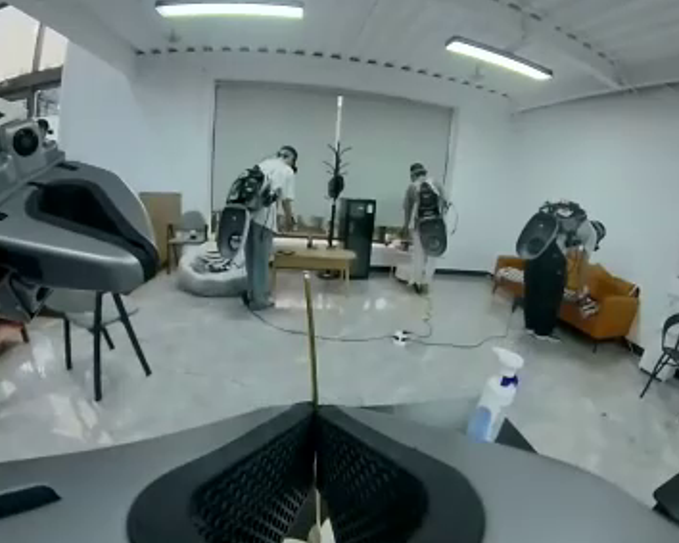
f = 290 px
Say how far the spot at pixel (334, 323) is from the spot at pixel (467, 152). [m]
3.28m
Quick sanity check: the spot at pixel (467, 152) more than 6.4m out from the camera? (yes/no)
no
Give me the range from the camera to the spot at pixel (196, 315). [m]
2.26m
Please tell me the depth of the spot at pixel (334, 323) as seen from the camera. [m]
2.45m
